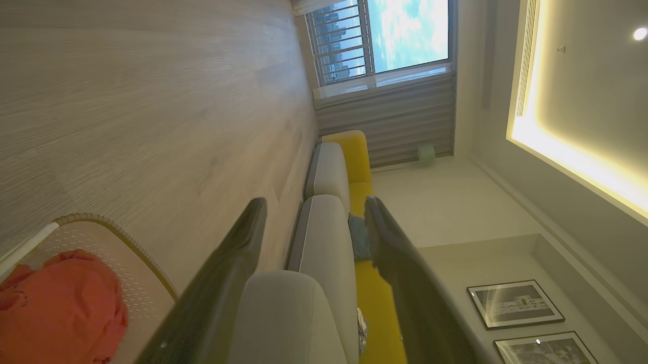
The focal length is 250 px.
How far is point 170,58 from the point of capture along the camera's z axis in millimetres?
734

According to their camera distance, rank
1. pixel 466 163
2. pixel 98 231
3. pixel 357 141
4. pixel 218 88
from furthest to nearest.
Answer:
pixel 466 163 > pixel 357 141 > pixel 218 88 > pixel 98 231

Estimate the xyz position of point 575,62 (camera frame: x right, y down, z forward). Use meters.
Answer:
(2.232, -0.985, 2.050)

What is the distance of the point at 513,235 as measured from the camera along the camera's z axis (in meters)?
2.452

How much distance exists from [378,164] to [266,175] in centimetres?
320.6

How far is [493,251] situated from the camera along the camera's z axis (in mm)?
2509

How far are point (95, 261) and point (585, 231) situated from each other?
130.11 inches

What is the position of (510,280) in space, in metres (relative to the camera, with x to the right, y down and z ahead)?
(1.794, 1.019, 2.289)

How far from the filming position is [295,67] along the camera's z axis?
9.202ft

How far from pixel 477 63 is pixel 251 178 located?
354.2cm

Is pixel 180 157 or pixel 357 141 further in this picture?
pixel 357 141

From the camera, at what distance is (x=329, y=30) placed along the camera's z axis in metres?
3.530

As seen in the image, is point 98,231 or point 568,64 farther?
point 568,64

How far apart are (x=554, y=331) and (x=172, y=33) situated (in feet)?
9.992

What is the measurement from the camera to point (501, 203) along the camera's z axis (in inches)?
114.48

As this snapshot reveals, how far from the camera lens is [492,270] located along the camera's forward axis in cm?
242.8

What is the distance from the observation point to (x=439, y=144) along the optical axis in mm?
4043

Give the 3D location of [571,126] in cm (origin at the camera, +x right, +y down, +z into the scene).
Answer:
(232.8, -44.3, 220.0)

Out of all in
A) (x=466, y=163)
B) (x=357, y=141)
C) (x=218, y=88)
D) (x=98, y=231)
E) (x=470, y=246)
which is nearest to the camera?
(x=98, y=231)

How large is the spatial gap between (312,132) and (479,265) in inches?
95.55

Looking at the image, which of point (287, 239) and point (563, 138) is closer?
point (287, 239)

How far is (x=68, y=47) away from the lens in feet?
1.449

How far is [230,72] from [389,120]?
3212 mm
